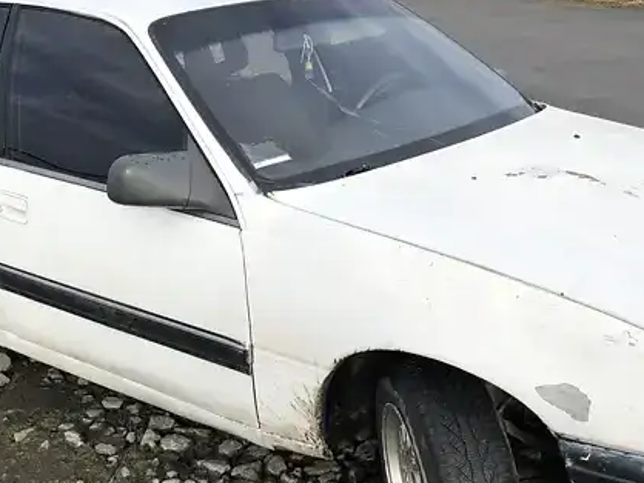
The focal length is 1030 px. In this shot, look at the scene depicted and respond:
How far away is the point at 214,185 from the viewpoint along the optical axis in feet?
9.66

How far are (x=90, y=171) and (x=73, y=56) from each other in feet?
1.48

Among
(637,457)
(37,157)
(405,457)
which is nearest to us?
(637,457)

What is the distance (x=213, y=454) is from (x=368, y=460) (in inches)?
21.8

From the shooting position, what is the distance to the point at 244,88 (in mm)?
3260

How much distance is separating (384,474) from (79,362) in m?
1.14

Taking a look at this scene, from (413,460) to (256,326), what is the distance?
58cm

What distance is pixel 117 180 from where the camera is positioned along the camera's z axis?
2.94 m

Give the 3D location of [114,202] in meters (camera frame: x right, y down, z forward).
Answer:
(-0.60, -0.11, 3.02)

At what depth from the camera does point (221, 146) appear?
9.88 ft

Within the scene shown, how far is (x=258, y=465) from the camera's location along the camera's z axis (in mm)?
3542

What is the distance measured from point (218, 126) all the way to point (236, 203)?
0.30 meters

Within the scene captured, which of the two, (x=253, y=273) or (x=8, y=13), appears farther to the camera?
(x=8, y=13)

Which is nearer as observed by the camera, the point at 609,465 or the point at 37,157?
the point at 609,465

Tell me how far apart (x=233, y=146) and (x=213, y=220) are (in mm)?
241

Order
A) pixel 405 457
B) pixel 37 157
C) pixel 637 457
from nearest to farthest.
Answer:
1. pixel 637 457
2. pixel 405 457
3. pixel 37 157

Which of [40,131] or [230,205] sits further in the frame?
[40,131]

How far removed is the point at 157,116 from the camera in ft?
10.4

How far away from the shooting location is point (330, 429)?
2909 millimetres

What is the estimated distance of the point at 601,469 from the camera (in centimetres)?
229

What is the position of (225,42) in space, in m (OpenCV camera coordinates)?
(-0.31, -0.65, 3.40)

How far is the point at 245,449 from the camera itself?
12.0 ft

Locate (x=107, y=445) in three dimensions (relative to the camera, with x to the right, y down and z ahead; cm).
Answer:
(-77, 74, 371)
